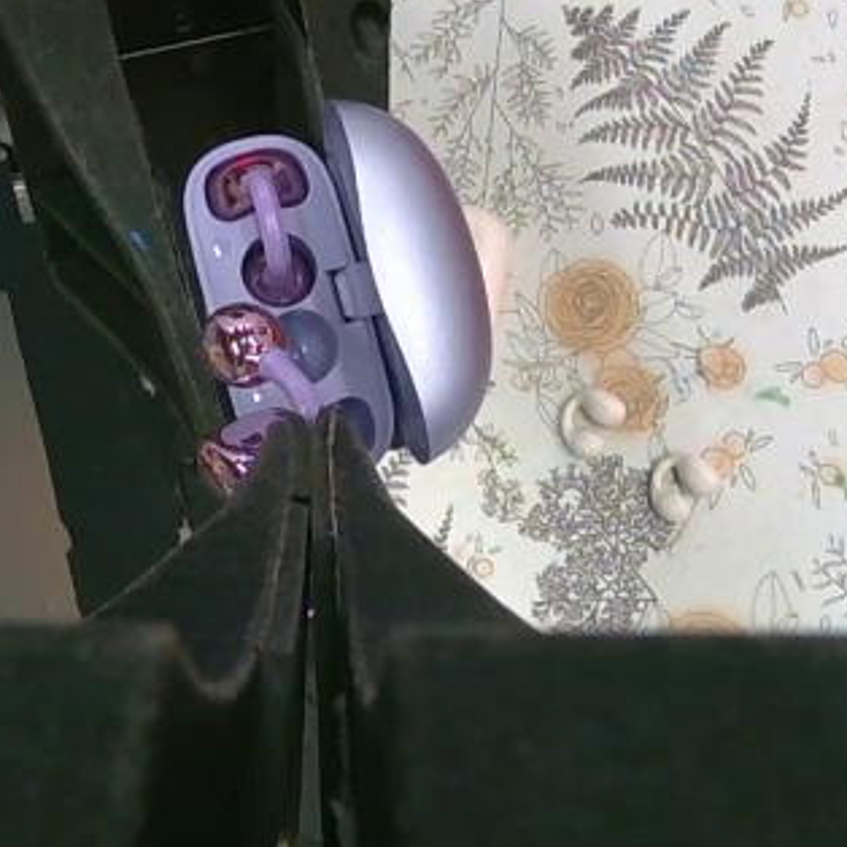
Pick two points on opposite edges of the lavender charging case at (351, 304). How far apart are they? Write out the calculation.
True span ≈ 5.9 cm
Edge pixels: (286, 138), (408, 449)
Span in pixels = √((408 − 286)² + (449 − 138)²) = 334 px
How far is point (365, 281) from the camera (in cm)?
17.3
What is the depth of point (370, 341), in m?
0.180
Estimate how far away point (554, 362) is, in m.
0.441
